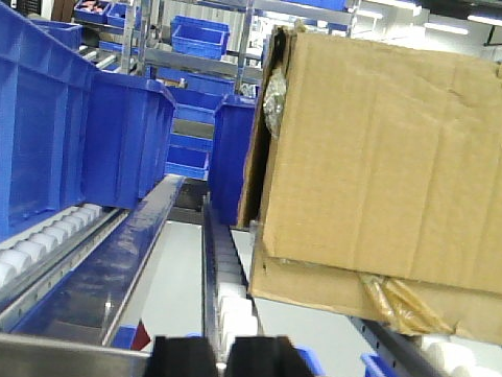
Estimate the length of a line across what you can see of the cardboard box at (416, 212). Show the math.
True size: about 20.9 cm
Edges: (400, 331), (439, 52)
Size in pixels = sqrt((439 - 400)^2 + (331 - 52)^2) = 282 px
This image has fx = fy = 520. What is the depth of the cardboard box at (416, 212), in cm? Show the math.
Distance = focal length * true size / size in pixels = 520 * 20.9 / 282 = 38.5 cm
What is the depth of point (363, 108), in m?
0.389
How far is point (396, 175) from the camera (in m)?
0.394
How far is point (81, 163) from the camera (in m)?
0.652
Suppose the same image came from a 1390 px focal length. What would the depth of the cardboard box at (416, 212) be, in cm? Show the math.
Distance = focal length * true size / size in pixels = 1390 * 20.9 / 282 = 103.0 cm
